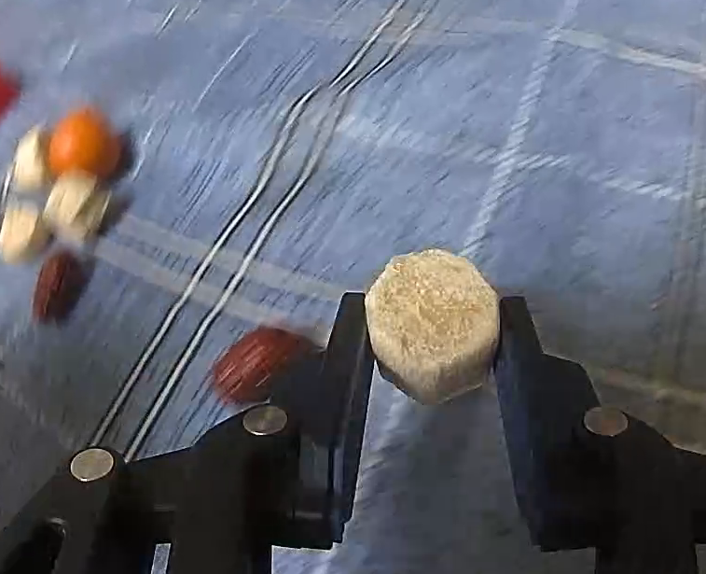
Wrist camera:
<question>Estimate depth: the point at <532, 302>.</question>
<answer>162 mm.</answer>
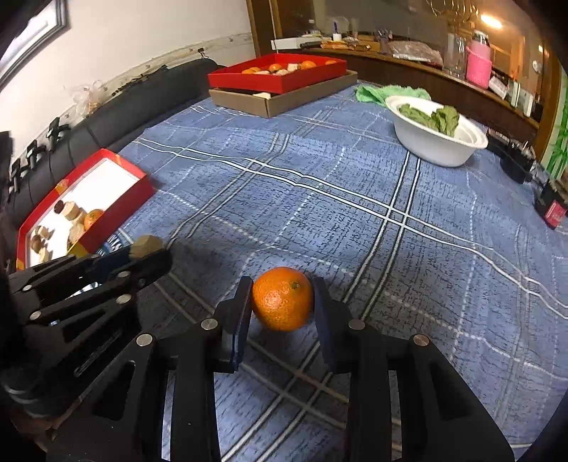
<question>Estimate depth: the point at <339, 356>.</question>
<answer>65 mm.</answer>
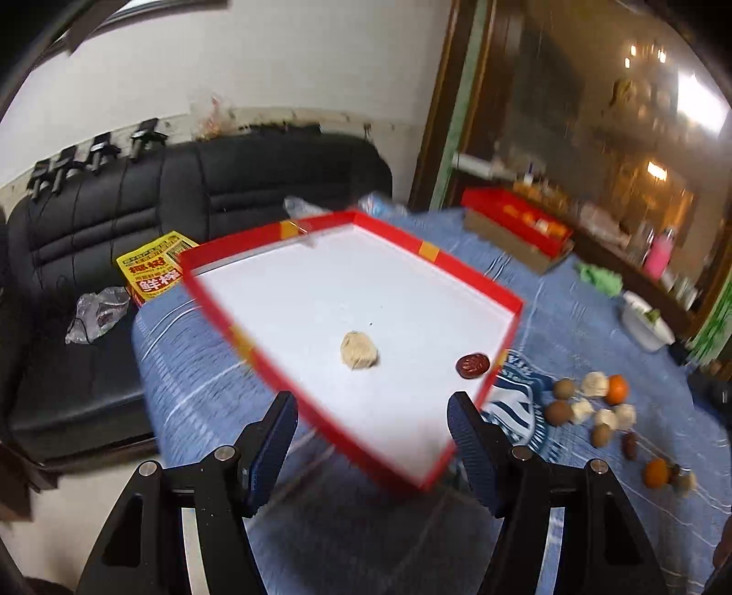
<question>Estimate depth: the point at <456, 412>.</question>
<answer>105 mm.</answer>
